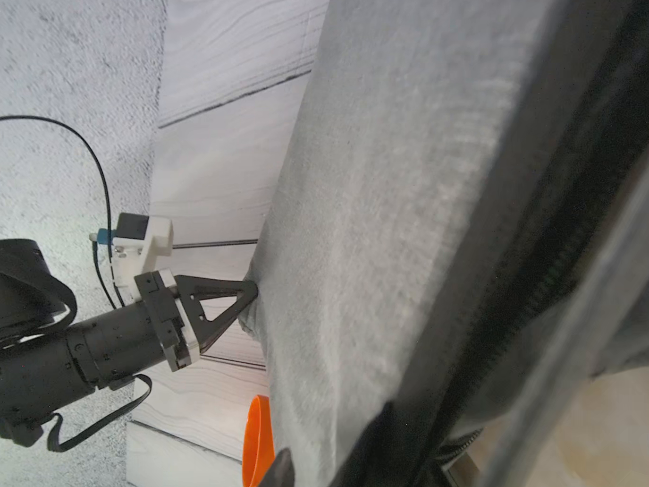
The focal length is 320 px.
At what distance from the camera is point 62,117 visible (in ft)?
1.200

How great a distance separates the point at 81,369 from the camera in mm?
244

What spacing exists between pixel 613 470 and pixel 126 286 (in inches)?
12.47

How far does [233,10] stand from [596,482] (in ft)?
1.358

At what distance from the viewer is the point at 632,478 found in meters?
0.093

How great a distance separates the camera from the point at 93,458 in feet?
1.632

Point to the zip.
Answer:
[543, 286]

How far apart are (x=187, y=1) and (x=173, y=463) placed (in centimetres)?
60.0

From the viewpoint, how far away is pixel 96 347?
0.805 ft

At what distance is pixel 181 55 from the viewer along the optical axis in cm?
34.8

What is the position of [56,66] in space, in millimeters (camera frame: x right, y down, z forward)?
(-260, -160, 352)

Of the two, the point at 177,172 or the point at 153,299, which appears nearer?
the point at 153,299

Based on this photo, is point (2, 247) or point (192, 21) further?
point (192, 21)

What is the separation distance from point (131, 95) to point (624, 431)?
45.4cm

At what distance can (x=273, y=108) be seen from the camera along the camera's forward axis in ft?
1.176

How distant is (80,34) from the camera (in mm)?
347

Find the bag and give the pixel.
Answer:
(397,217)

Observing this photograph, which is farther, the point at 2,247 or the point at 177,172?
the point at 177,172

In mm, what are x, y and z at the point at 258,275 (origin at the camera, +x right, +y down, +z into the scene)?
(-65, 31, 328)
